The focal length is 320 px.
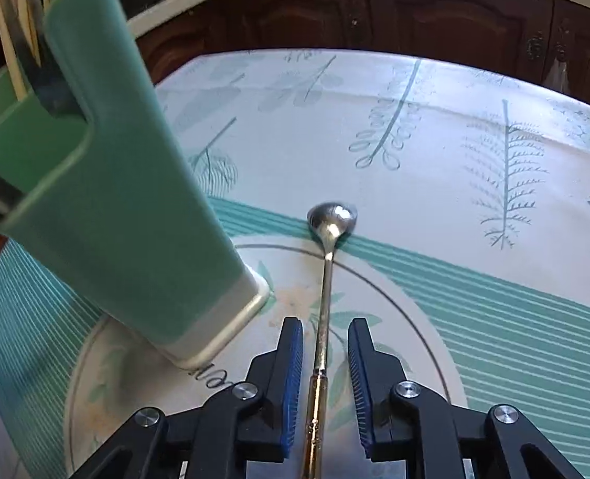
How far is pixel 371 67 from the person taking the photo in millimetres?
342

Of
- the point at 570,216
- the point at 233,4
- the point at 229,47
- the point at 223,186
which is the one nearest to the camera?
the point at 570,216

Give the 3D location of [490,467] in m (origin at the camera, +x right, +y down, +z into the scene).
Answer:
(0.049, 0.059, 0.055)

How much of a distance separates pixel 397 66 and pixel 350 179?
208mm

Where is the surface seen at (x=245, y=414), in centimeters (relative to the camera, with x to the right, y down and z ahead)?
(-1.4, 4.7, 7.6)

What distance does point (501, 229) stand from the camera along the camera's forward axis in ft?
0.603

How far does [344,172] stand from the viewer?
0.803 ft

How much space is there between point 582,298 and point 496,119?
7.59 inches

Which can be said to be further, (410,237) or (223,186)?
(223,186)

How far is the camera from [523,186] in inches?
7.88

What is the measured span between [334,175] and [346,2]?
0.677 m

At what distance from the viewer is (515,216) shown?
187 mm

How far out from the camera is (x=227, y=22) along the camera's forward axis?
81.7 centimetres

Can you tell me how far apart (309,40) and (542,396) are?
0.927 m

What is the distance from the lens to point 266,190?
25.2cm

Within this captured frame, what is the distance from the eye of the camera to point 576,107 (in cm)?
24.3

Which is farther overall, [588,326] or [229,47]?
[229,47]

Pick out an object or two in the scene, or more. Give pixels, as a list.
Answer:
- green cutlery holder (120,227)
- small spoon (322,311)
